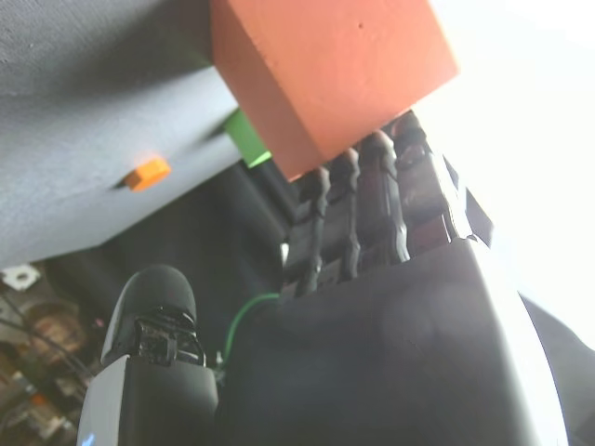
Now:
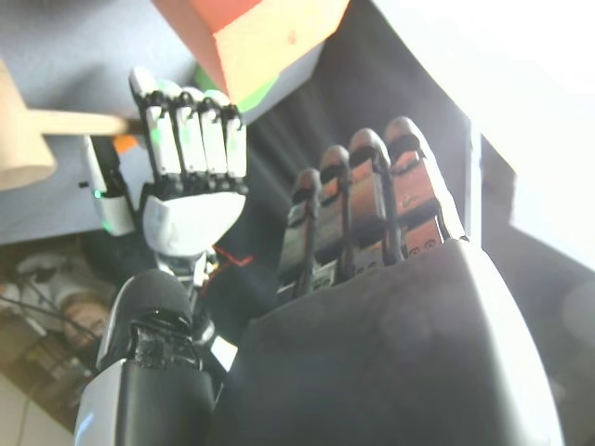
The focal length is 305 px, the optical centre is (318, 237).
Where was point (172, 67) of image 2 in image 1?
[210, 120]
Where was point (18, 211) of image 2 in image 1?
[24, 241]
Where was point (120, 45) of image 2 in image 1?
[177, 108]
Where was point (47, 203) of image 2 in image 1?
[53, 232]
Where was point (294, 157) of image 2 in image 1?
[287, 188]
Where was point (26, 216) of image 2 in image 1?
[29, 245]
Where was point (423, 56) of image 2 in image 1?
[423, 120]
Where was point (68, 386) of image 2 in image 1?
[7, 403]
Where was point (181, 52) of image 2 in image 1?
[222, 109]
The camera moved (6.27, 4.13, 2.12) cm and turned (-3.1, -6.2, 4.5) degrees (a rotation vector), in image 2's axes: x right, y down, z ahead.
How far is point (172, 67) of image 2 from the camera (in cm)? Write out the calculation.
In image 1: (210, 120)
Lens distortion: small
Corrected for the turn = (210, 120) rotated by (3.1, 6.2, -4.5) degrees = (235, 112)
Disparity in x = 235 − 172 = 63 px
Pixels from centre = 235 − 318 = -83 px
Depth = (focal length × move right − pixels from centre × move ahead) / disparity = (305 × 6.27 − (-83) × 2.12) / 63 = (1912.35 − (-175.96)) / 63 = 2088.31 / 63 = 33.1 cm
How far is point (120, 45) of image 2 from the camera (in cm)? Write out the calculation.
In image 1: (177, 108)
Lens distortion: small
Corrected for the turn = (177, 108) rotated by (3.1, 6.2, -4.5) degrees = (203, 104)
Disparity in x = 203 − 120 = 83 px
Pixels from centre = 203 − 318 = -115 px
Depth = (focal length × move right − pixels from centre × move ahead) / disparity = (305 × 6.27 − (-115) × 2.12) / 83 = (1912.35 − (-243.8)) / 83 = 2156.15 / 83 = 26.0 cm
